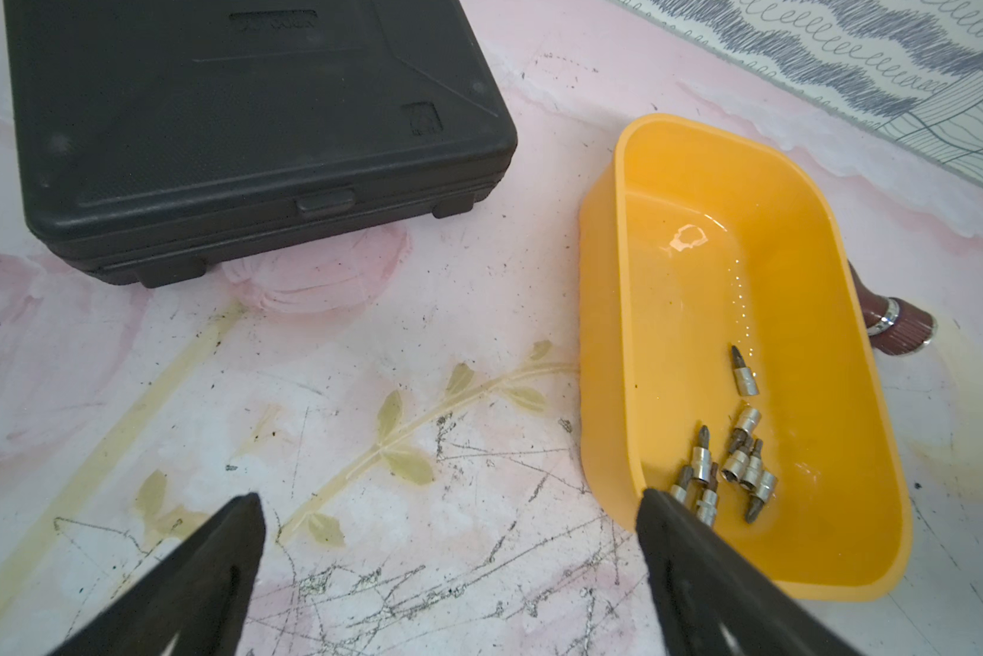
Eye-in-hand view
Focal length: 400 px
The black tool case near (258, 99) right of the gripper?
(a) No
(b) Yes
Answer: (a) No
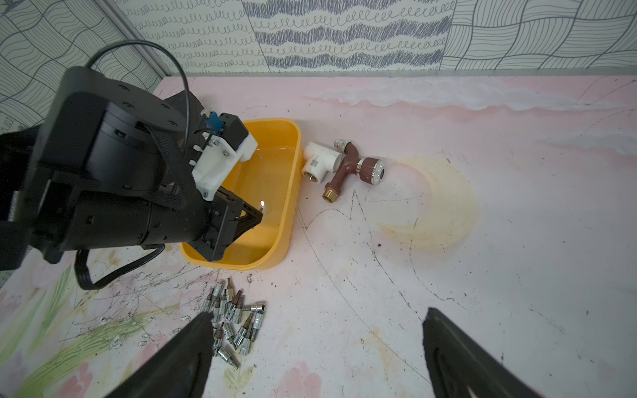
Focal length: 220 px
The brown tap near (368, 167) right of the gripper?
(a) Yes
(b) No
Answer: (a) Yes
